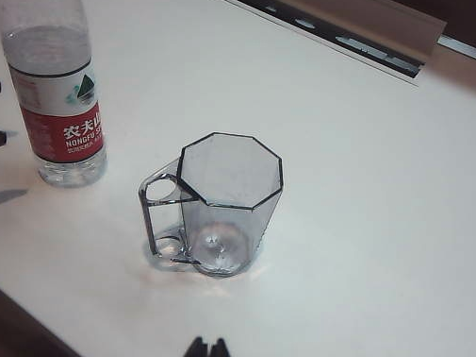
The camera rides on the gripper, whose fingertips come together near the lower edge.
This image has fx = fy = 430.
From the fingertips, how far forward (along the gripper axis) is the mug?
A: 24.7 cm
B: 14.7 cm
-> A
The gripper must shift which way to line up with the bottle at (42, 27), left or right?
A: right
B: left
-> B
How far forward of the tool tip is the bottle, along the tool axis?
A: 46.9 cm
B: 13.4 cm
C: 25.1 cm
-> C
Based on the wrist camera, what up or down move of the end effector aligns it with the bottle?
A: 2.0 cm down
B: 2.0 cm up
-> B
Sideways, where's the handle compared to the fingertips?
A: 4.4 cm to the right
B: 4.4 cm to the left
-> B
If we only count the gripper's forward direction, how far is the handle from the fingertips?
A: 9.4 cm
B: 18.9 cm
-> B
